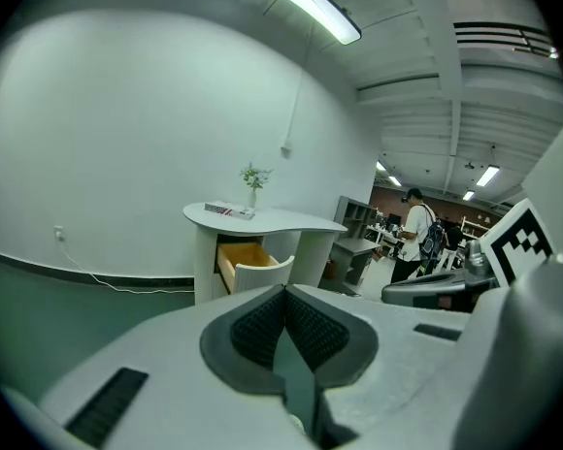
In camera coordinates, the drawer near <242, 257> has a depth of 76.5 centimeters.
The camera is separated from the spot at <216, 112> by 80.0 centimeters.
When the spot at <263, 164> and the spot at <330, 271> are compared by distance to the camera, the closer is the spot at <263, 164>.
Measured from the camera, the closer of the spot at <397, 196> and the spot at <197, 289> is the spot at <197, 289>.
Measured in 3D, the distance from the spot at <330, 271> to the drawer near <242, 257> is 135.7 centimeters.
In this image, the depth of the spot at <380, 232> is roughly 388.9 centimeters.
